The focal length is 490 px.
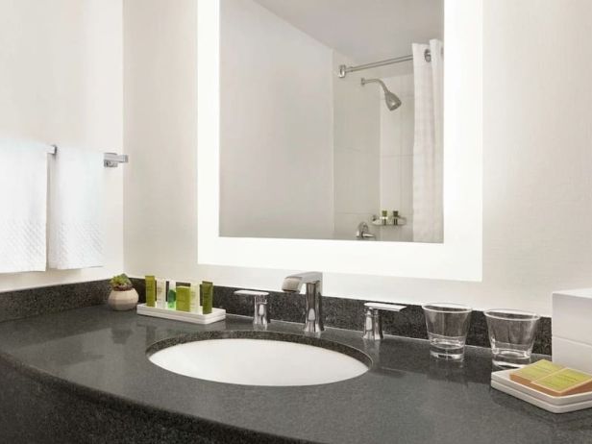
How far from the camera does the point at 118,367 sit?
94 cm

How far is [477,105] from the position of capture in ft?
3.67

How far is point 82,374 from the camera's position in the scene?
89 cm

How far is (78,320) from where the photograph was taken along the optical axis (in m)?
1.38

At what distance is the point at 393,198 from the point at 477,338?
383 millimetres

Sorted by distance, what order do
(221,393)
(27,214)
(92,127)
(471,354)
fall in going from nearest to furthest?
(221,393) < (471,354) < (27,214) < (92,127)

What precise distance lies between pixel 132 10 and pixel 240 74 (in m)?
0.52

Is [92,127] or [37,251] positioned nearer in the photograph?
[37,251]

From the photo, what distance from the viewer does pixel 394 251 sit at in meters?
1.24

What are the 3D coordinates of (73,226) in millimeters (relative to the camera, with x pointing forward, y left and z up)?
(1436, 664, -13)

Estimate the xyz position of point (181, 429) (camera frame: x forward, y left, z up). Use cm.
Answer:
(70, 17, -30)

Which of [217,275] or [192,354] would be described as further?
[217,275]

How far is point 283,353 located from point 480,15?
906 millimetres

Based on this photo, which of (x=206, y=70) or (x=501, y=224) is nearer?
(x=501, y=224)

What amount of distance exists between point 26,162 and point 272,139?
2.29 ft

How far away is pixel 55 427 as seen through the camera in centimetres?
88

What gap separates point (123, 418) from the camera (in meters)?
0.77

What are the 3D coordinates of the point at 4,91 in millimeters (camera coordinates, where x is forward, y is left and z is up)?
(1351, 824, 368)

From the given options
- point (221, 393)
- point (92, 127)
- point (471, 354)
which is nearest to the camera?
point (221, 393)

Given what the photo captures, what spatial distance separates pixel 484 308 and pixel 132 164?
122 cm

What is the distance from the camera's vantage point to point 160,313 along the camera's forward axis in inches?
55.7

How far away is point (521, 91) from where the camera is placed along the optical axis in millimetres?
1060

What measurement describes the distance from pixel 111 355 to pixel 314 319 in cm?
49
